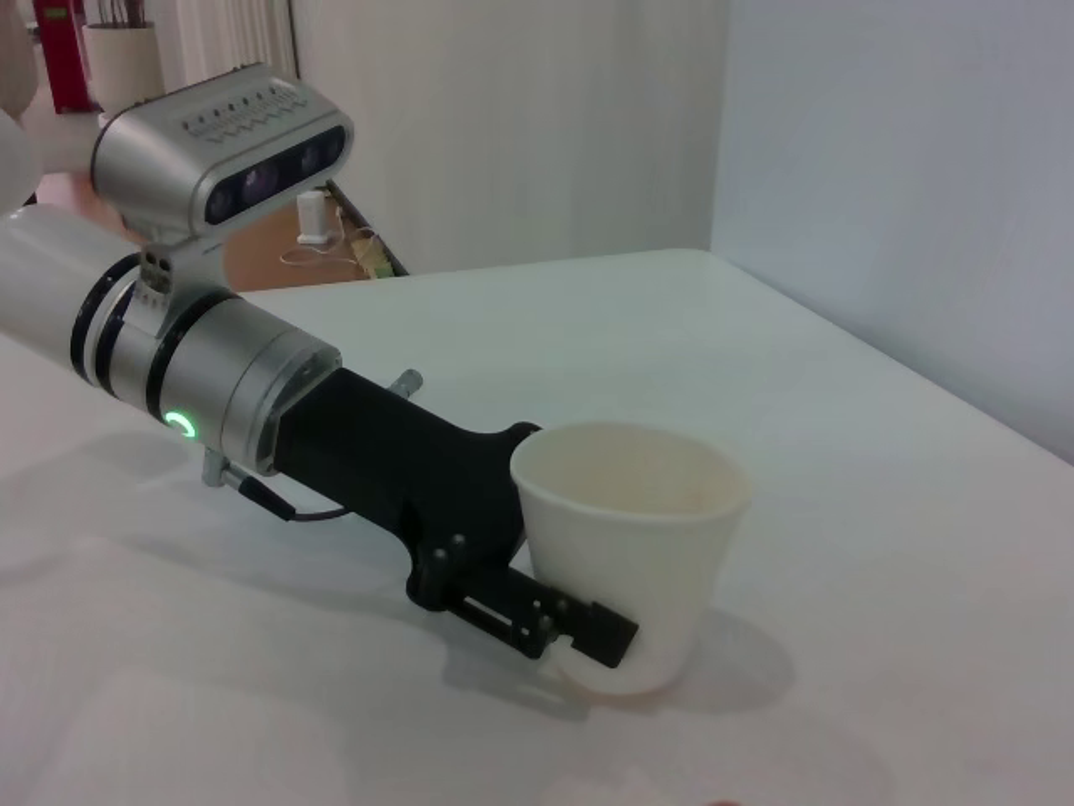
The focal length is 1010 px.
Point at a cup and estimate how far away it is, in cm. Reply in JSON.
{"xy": [631, 521], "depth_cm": 30.6}
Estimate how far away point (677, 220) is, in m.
1.066
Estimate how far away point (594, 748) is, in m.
0.332
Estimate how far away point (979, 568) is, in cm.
43.0
